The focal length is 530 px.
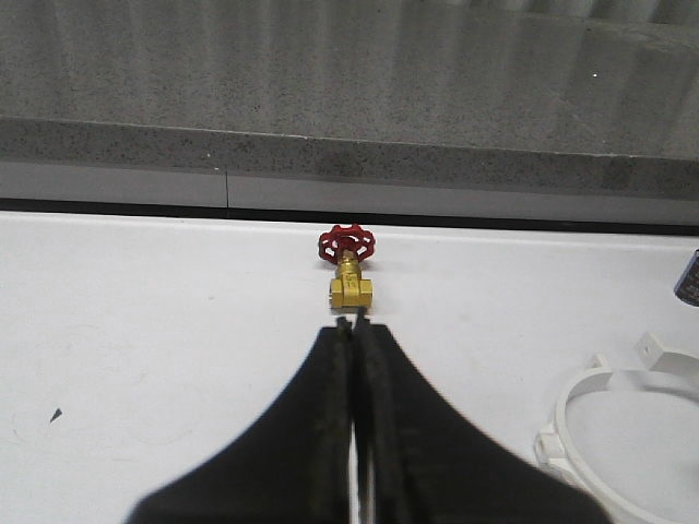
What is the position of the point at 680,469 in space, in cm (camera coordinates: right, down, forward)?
(21.9, 15.4, 35.7)

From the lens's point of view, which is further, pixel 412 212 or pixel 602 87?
pixel 602 87

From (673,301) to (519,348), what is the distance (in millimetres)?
180

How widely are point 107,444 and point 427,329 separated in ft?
0.809

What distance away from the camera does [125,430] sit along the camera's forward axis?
1.129 feet

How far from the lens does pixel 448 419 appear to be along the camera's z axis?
0.260 ft

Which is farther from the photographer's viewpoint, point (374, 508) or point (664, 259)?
point (664, 259)

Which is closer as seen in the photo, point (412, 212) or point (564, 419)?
point (564, 419)

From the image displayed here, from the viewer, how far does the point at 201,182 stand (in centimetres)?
52.5

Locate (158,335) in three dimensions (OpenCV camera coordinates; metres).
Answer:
(-0.147, 0.075, 0.412)

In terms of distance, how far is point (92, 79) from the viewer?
0.553 m

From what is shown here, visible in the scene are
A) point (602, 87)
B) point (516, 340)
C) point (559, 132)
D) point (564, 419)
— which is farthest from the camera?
point (602, 87)

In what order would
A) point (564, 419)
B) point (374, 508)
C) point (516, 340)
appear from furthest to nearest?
point (516, 340), point (564, 419), point (374, 508)

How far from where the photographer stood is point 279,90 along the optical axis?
22.81 inches

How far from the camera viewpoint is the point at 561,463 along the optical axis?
0.341m

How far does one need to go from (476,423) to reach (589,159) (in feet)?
0.949

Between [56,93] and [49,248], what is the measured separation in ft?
0.497

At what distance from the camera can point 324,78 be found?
2.054 ft

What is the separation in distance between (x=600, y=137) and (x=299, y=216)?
0.321 m

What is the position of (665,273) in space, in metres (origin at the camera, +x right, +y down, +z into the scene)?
(0.315, 0.036, 0.540)

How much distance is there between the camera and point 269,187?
21.02 inches

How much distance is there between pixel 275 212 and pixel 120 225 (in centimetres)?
14.9

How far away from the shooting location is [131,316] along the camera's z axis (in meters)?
0.426
